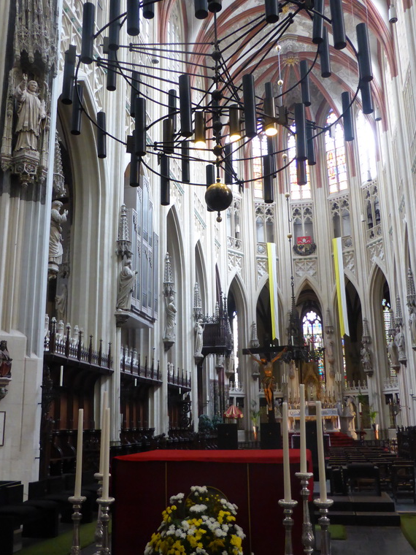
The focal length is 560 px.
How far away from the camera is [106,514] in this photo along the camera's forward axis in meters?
3.96

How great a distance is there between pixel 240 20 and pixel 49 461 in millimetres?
24346

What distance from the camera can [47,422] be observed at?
32.8 feet

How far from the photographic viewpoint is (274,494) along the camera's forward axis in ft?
13.7

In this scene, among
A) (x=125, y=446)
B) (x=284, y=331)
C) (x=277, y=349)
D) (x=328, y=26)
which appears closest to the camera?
(x=125, y=446)

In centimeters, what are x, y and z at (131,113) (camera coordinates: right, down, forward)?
(-99, -213, 729)

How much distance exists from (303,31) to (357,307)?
56.1ft

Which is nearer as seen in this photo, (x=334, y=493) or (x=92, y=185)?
(x=334, y=493)

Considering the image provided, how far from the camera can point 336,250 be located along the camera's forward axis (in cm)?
3088

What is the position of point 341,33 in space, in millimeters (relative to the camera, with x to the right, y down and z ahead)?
(1310, -2394, 5563)

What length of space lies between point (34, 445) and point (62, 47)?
8.95m

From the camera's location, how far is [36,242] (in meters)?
9.97

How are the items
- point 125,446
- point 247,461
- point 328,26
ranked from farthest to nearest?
point 328,26
point 125,446
point 247,461

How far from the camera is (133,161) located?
735 centimetres

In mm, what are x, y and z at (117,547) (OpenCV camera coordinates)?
(-704, 2105, 4312)

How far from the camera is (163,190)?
8.03 meters

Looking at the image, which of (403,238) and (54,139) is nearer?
(54,139)

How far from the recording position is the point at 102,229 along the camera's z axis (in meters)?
14.3

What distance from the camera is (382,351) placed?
99.3 feet

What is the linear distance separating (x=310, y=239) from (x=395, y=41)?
12.0 m

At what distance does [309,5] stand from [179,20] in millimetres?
20573

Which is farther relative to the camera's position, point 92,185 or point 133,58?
point 133,58

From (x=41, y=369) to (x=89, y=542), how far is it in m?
3.81
